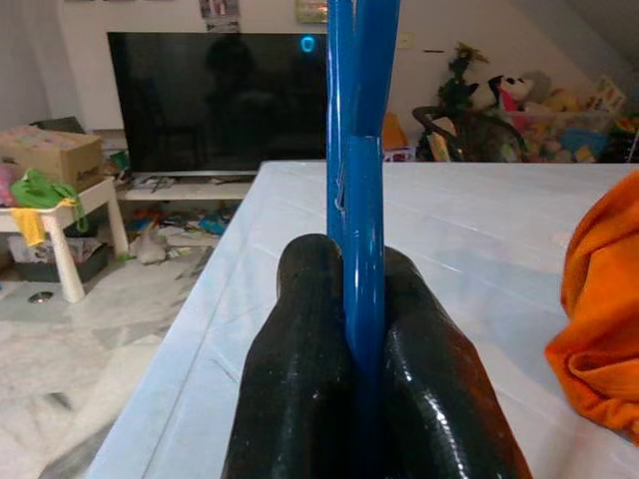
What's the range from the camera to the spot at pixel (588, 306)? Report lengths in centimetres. 21.2 centimetres
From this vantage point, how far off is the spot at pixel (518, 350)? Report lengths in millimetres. 265 millimetres
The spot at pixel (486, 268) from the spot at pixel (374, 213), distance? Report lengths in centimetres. 34.0 centimetres
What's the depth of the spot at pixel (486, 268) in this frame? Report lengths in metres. 0.376 metres
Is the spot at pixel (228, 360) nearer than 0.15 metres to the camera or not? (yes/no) no
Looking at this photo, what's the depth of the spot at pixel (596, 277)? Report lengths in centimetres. 21.6 centimetres
